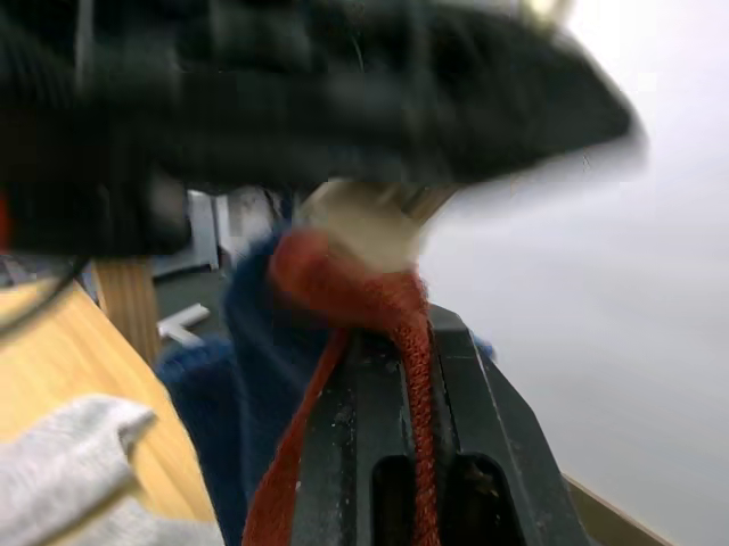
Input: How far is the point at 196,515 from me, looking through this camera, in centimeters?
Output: 23.5 cm
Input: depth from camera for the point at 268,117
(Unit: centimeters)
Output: 6.9 cm
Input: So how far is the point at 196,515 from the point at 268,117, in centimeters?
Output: 24.0 cm
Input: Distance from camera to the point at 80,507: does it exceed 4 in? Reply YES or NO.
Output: YES
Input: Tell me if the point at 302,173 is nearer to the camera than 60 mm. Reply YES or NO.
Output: NO
